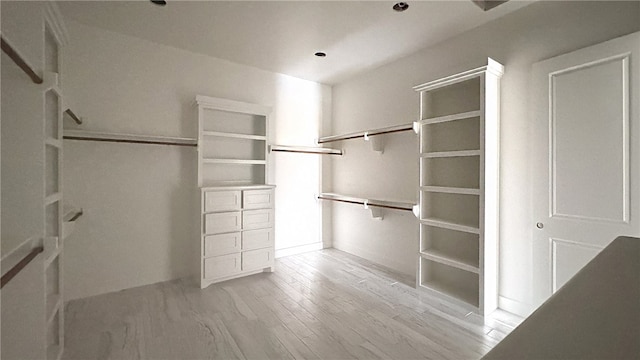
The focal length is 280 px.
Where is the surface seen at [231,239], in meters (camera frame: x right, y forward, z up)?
(-0.98, 3.06, -0.66)

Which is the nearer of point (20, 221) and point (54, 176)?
point (20, 221)

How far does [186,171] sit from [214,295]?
4.51 feet

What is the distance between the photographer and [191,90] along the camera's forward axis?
3.12 m

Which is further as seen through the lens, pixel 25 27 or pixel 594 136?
pixel 594 136

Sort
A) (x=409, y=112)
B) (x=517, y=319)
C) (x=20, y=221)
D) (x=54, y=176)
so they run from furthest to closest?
1. (x=409, y=112)
2. (x=517, y=319)
3. (x=54, y=176)
4. (x=20, y=221)

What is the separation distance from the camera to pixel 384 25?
2.54 m

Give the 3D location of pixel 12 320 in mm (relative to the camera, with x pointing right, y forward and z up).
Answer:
(-1419, 1276, -648)

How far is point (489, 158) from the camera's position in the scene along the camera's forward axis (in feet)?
7.61

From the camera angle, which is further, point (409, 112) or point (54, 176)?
point (409, 112)

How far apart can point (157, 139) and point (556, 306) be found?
3052 mm

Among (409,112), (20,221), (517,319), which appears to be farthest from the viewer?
(409,112)

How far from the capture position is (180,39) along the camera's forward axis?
282 cm

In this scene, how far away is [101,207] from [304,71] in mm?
2759

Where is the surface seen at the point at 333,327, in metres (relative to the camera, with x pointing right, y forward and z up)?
(0.11, 2.17, -1.15)

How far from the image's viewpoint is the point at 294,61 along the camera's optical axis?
3.38 metres

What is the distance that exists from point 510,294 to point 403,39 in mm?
2566

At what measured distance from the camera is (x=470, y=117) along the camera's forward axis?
245cm

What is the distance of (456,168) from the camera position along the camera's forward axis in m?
2.74

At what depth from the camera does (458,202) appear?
2.74 metres

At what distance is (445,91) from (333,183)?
208 centimetres

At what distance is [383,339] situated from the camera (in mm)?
2008

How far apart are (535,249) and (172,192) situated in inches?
136
